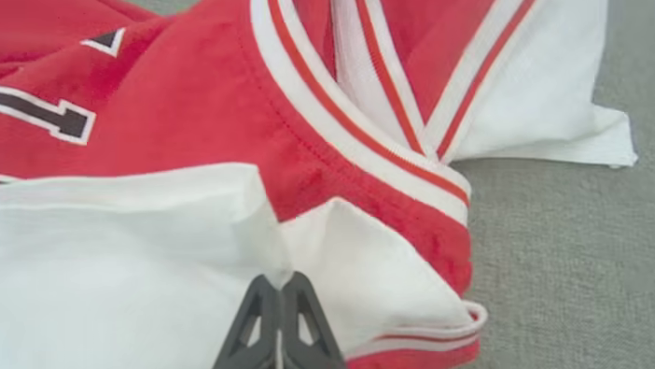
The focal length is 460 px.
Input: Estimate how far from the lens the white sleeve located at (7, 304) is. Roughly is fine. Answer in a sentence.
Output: I'd estimate 4 inches.
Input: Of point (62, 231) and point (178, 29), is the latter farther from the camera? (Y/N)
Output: Y
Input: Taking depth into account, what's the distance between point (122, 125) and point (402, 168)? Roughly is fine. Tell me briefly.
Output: About 3 inches.
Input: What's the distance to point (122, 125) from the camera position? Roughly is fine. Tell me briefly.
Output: About 6 inches.
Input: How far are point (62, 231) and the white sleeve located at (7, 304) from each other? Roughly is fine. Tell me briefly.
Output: Somewhere around 1 inch.
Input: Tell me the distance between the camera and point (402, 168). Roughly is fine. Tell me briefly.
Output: Somewhere near 6 inches.
